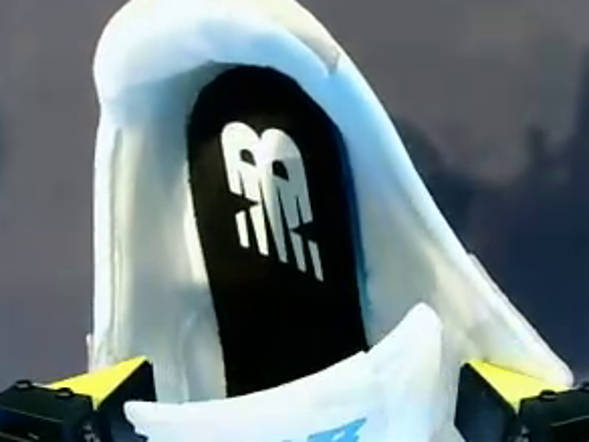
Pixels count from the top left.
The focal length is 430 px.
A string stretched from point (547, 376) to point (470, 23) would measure 16.7 cm.
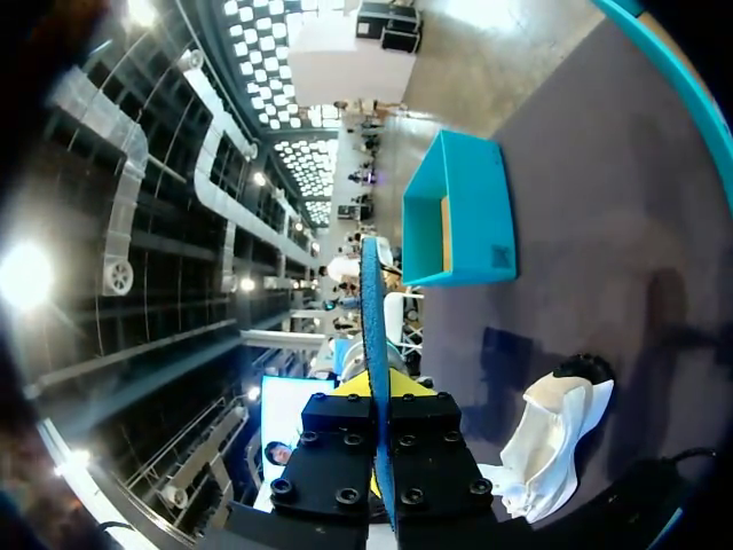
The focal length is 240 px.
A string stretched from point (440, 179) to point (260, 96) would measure 699.1 cm.
